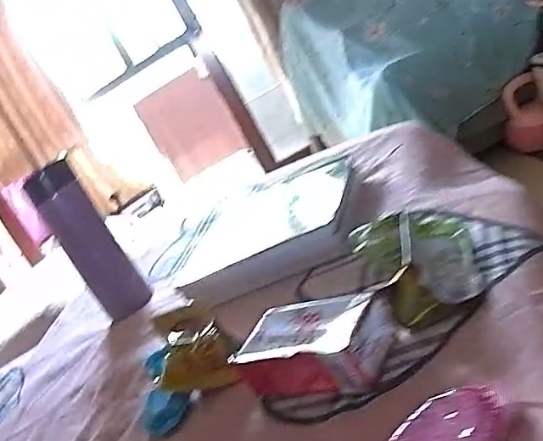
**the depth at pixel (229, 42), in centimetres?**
About 253.5 centimetres.

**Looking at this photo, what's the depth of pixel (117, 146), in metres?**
About 3.828 metres.

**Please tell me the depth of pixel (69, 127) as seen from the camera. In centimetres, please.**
About 368.0 centimetres.

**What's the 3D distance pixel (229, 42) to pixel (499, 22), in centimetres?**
About 142.0 centimetres.

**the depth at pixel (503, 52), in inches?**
About 58.8 inches.

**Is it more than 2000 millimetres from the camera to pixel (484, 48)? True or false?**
False.

